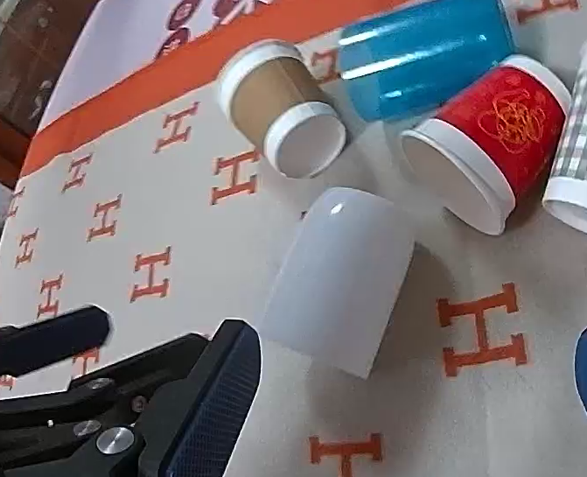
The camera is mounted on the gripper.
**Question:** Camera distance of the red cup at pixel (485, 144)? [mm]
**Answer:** 249 millimeters

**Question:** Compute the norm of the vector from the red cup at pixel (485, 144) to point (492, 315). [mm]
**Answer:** 95 millimeters

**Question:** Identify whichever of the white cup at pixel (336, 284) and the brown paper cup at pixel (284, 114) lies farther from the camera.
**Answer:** the brown paper cup

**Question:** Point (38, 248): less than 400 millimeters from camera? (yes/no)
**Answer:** no

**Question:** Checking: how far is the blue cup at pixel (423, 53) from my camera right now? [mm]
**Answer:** 313 millimeters

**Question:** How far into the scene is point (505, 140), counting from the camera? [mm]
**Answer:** 250 millimeters

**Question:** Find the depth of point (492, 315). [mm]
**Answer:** 278 millimeters

